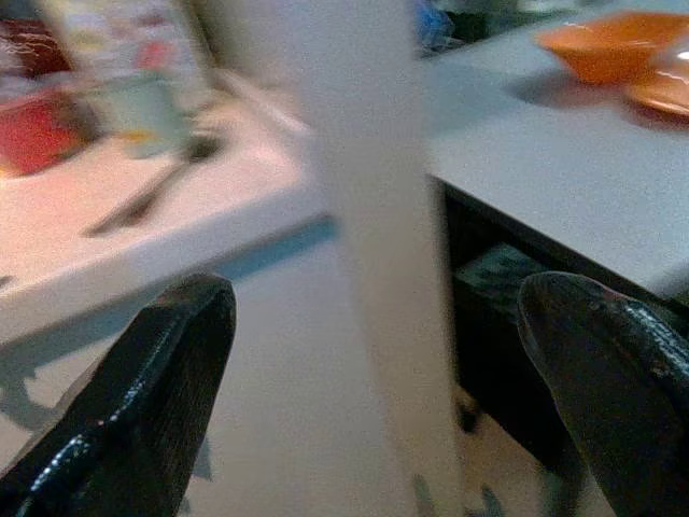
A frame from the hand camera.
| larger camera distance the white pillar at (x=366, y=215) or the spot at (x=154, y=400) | the white pillar at (x=366, y=215) |
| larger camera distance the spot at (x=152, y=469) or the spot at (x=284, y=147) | the spot at (x=284, y=147) |
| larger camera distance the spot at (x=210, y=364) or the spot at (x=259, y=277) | the spot at (x=259, y=277) |
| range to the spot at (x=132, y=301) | 13 in |
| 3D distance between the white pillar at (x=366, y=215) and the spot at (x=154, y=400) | 13 in |
